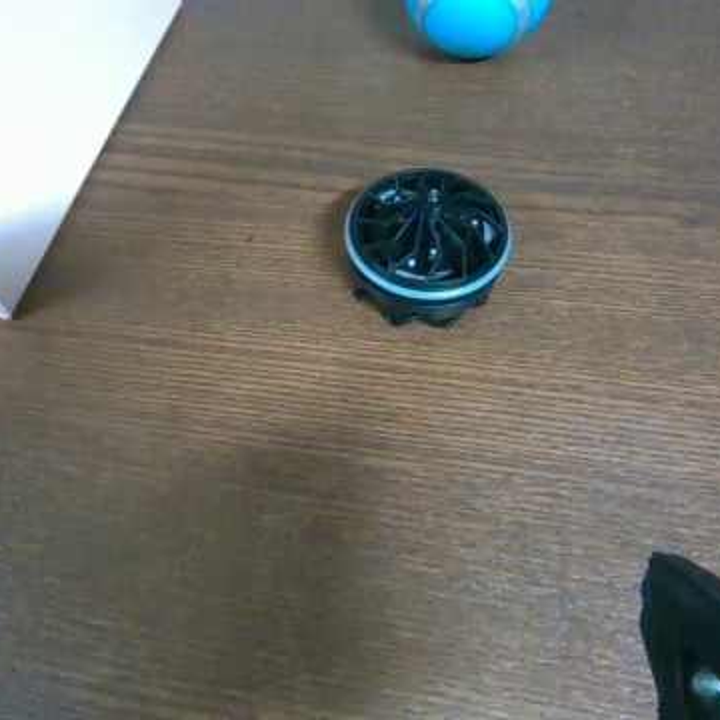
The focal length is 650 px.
[request] If the blue ball @ <471, 29> were slid sideways to the nearer side edge of the photo, which edge would it reach, left or right?
[reply] right
[request] If the gripper closed right now aiming at the blue ball @ <471, 29>, on which side of the gripper, from the camera's view, would the blue ball @ <471, 29> be left behind, right or left?
[reply] right
[request] After turning the picture upside down, would the blue ball @ <471, 29> end up nearer the bottom edge than the black round wheel @ <427, 227>?
[reply] yes
